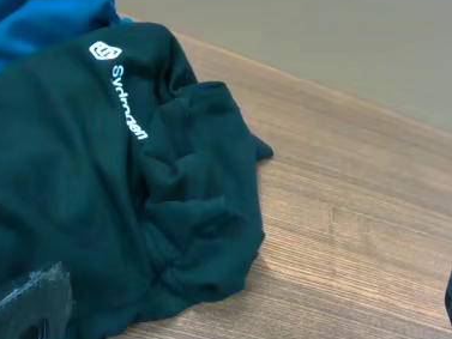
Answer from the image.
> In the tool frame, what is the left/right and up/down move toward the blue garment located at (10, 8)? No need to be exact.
20 centimetres left / 3 centimetres up.
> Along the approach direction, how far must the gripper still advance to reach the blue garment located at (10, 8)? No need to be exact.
25 centimetres.
